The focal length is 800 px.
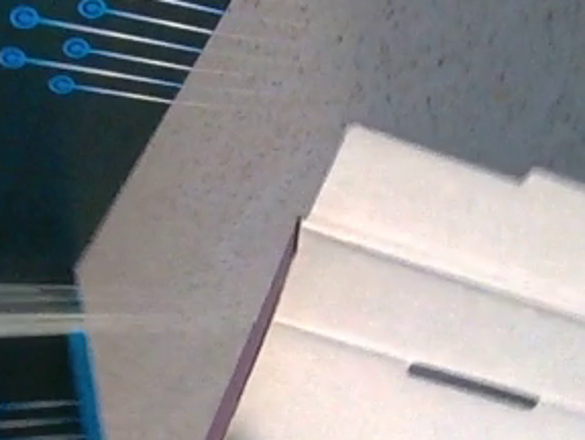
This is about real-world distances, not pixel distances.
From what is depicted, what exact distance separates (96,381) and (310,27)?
424 millimetres

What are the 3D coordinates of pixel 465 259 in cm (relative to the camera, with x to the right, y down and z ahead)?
(4.3, 1.0, 20.2)

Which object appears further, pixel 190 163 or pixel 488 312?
pixel 190 163

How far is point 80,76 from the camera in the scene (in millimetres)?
566

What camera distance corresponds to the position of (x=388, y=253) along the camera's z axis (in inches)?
7.91

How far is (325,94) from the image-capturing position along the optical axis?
44.7cm

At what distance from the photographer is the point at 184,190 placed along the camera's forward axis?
1.932ft

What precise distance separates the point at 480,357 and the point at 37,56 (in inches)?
16.45

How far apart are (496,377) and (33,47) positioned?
41.6 centimetres

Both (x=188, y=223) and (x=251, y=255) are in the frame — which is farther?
(x=188, y=223)

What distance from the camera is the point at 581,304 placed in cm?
20.9

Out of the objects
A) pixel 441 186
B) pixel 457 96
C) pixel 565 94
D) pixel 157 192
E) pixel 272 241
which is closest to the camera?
pixel 441 186

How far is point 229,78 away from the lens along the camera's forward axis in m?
0.538

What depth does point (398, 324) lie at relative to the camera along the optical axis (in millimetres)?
212

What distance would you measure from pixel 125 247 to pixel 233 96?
21.2 centimetres

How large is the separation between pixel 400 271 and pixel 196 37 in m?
0.396

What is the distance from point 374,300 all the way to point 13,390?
656mm

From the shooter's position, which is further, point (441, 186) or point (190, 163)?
point (190, 163)

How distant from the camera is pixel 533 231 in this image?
199 mm

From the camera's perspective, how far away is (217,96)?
0.551 m

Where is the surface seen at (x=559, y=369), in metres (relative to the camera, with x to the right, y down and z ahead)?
(0.073, 0.041, 0.220)

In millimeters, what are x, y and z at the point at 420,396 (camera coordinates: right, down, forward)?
(36, 50, 224)

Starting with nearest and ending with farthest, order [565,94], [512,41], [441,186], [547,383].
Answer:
[441,186] → [547,383] → [565,94] → [512,41]
